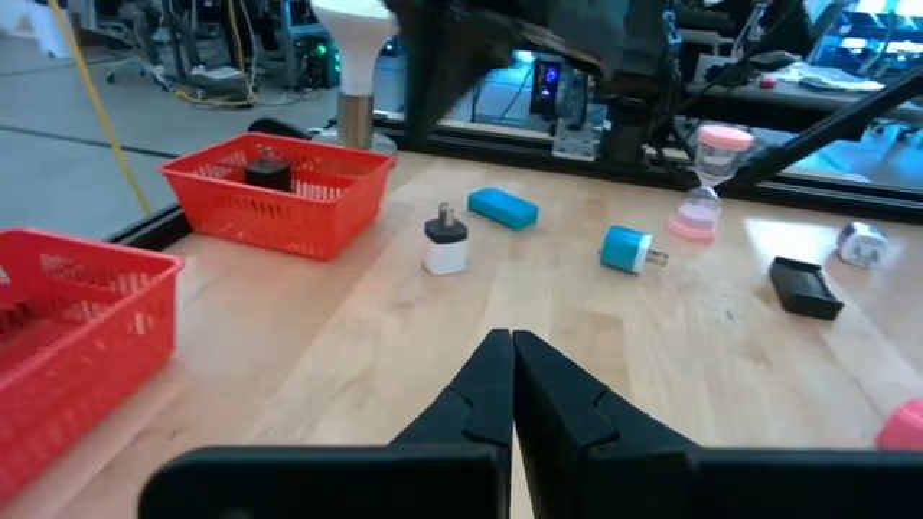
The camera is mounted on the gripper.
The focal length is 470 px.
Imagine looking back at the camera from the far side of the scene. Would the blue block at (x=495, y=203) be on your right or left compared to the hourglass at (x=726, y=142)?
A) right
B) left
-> A)
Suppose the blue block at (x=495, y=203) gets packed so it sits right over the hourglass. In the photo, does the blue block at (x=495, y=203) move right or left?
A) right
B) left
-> A)
